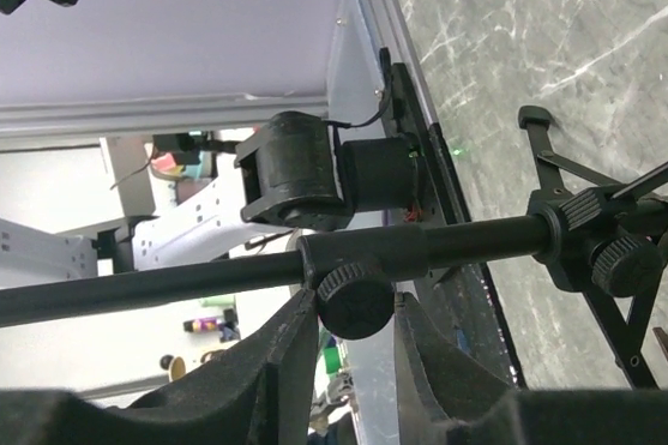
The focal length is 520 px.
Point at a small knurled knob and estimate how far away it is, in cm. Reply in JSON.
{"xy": [629, 260], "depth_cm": 16.7}
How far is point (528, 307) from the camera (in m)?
0.329
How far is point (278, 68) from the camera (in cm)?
73.2
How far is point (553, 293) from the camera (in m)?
0.303
